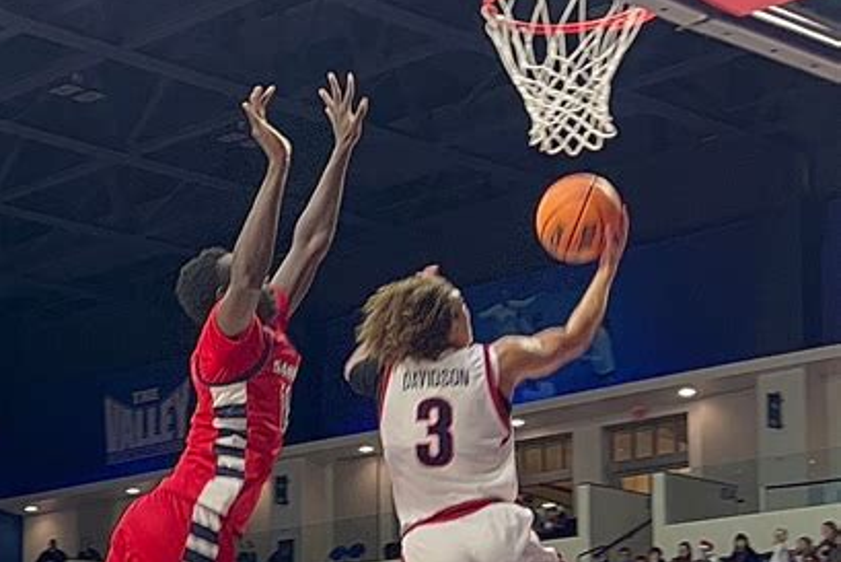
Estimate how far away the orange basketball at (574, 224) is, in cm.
641.4
